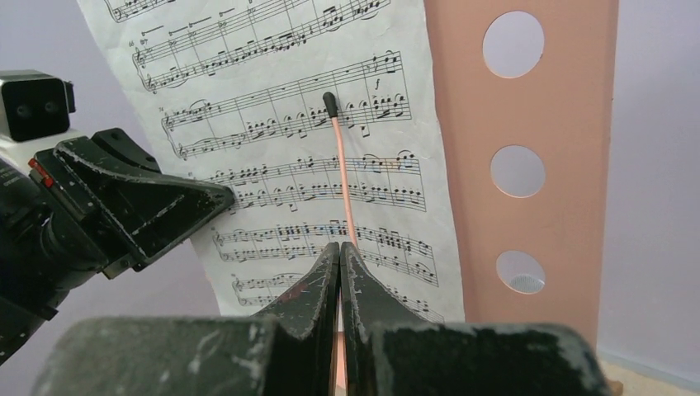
Question: My fingers vs the page: how far apart, left to right, in cm? Positive means right.
Answer: -6.3

Question: How deep is the page relative to the fingertips, in the gripper's pointing direction, in cm?
Answer: 10.1

